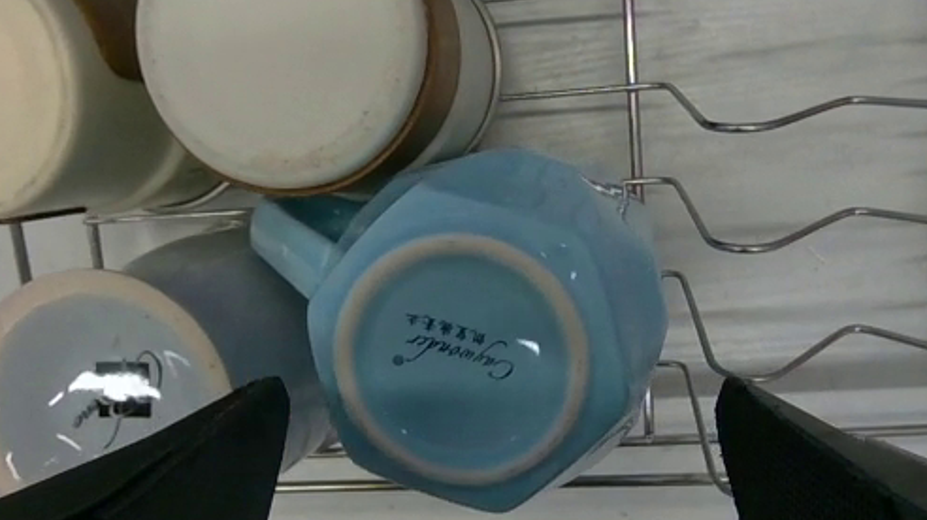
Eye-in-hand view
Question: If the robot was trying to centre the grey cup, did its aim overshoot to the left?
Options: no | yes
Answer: no

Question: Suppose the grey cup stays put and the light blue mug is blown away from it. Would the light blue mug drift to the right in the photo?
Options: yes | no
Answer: yes

